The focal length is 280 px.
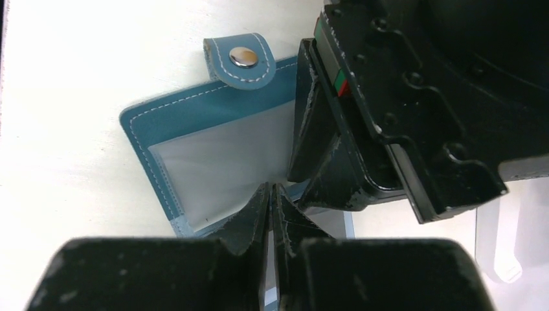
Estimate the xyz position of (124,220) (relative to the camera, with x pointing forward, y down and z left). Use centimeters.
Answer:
(13.4, 3.1, 7.2)

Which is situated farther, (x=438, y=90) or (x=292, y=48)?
(x=292, y=48)

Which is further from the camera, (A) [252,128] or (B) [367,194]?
(A) [252,128]

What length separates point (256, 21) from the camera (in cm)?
12.7

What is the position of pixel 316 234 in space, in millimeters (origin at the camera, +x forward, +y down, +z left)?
(83, 23, -13)

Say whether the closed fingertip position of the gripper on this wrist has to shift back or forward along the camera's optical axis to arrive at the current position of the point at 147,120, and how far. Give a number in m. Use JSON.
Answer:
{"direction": "back", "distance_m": 0.027}

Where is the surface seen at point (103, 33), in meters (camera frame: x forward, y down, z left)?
(0.107, -0.047, 0.066)

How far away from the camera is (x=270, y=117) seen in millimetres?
145

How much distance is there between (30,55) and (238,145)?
88 millimetres

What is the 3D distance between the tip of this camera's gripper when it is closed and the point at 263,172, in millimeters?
10

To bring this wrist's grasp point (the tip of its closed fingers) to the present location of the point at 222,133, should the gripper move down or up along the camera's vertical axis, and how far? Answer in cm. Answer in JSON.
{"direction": "up", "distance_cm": 2.8}

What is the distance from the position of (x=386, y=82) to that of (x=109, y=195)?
0.124 meters

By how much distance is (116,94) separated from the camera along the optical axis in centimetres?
11.6

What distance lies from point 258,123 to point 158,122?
0.157 feet

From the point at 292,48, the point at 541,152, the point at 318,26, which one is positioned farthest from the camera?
the point at 292,48

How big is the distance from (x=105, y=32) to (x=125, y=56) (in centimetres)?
1.1

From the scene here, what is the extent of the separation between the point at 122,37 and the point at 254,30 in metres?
0.056

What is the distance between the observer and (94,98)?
11.3 cm

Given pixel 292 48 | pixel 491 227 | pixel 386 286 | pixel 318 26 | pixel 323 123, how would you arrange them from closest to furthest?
pixel 386 286, pixel 318 26, pixel 323 123, pixel 292 48, pixel 491 227

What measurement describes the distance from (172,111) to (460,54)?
10.8cm

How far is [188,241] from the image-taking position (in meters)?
0.034

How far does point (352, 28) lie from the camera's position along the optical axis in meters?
0.081

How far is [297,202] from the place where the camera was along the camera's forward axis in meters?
0.164

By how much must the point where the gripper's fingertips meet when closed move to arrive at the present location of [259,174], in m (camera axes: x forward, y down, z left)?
(0.003, -0.007, 0.006)

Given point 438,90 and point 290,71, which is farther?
point 290,71

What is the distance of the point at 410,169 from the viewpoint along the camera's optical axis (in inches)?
2.56

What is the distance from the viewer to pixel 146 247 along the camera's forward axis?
0.033 m
